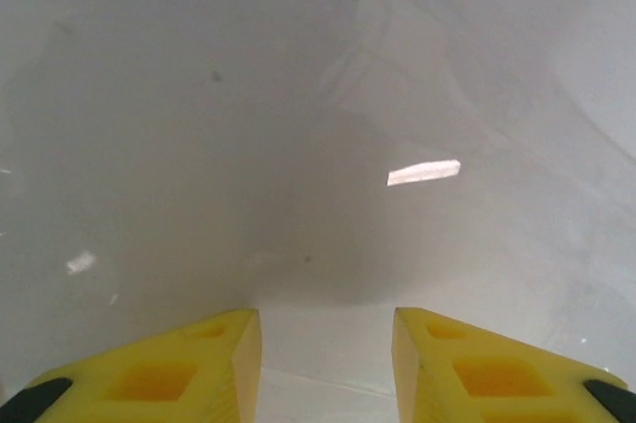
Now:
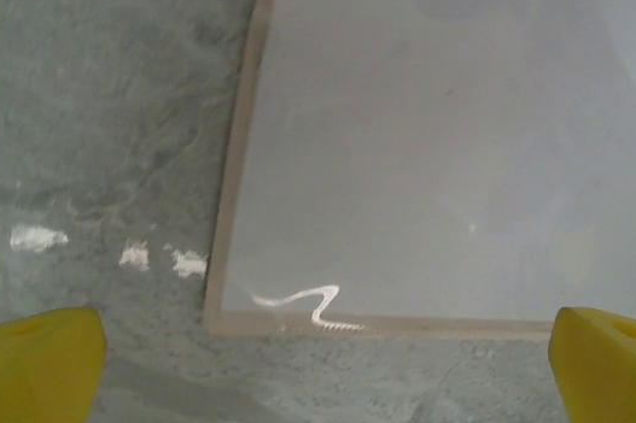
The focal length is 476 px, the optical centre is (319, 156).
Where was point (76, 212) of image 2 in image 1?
out of view
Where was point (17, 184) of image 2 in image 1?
out of view
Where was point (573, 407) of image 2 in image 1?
on the gripper
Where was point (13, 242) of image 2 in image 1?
out of view
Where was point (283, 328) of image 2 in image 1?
out of view
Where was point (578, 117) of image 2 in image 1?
[538, 220]
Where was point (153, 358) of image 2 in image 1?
out of view
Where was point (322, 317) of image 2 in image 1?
out of view
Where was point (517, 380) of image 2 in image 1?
out of view
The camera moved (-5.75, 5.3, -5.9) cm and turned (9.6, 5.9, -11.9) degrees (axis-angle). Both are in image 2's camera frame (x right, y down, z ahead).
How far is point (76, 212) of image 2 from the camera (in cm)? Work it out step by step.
In image 1: out of view, so can't triangulate
Depth: about 12.9 cm
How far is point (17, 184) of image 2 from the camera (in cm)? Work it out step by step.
In image 1: out of view, so can't triangulate
Depth: about 12.3 cm
